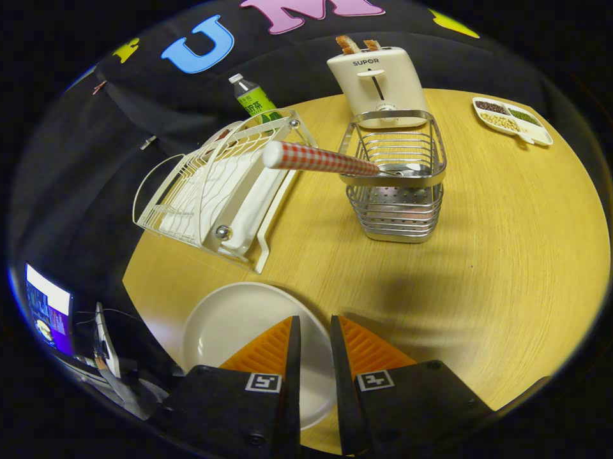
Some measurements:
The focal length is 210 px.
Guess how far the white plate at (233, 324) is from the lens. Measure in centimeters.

19.4 cm

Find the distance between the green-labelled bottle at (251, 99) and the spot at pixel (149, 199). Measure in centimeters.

81.6 cm

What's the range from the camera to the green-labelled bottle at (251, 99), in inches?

14.0 in

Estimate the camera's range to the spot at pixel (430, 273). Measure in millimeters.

154 mm

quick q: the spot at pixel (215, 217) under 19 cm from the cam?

nope

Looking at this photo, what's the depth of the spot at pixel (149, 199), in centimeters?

81.6 cm

